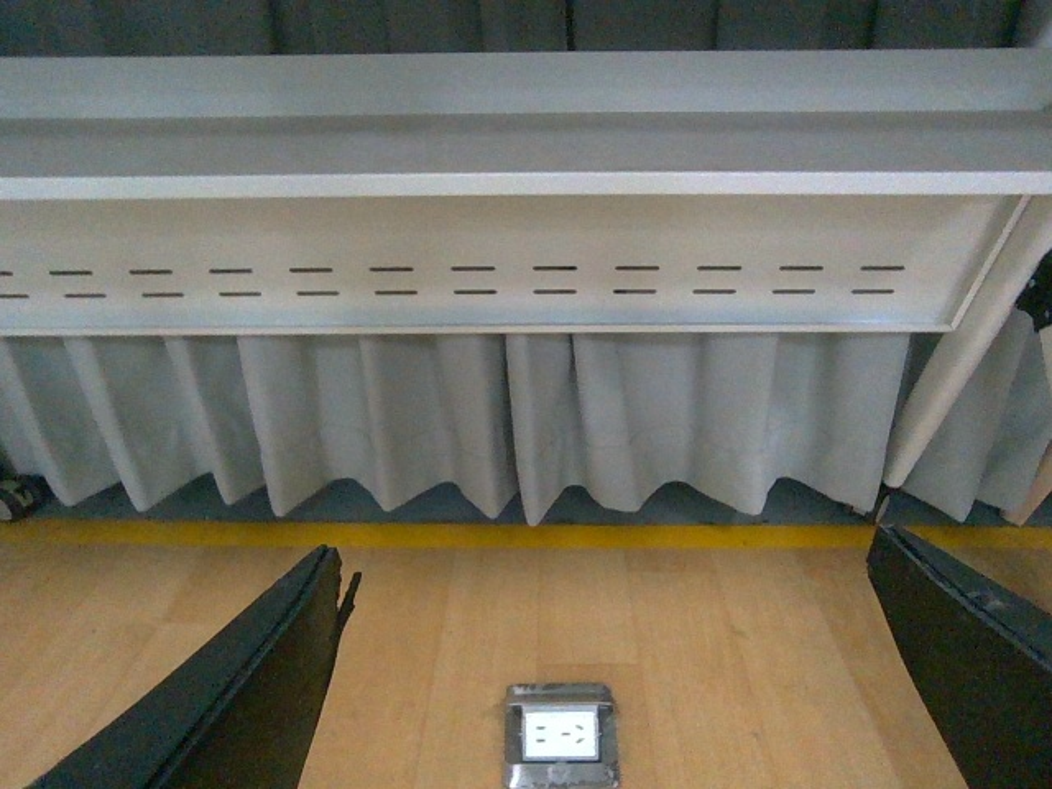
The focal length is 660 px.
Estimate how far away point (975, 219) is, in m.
0.65
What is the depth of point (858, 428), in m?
0.83
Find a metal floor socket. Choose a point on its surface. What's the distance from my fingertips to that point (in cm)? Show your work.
Where the fingertips would meet: at (578, 549), depth ≈ 10.0 cm
Metal floor socket: at (564, 748), depth ≈ 64.1 cm
Ahead = object depth - fingertip depth = 64.1 - 10.0 = 54.1 cm
Right of the fingertips ≈ 2.9 cm
Down from the fingertips ≈ 31.9 cm
Distance = √(ahead² + right² + down²) = √(54.1² + 2.9² + 31.9²) = 62.9 cm
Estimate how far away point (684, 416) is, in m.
0.89
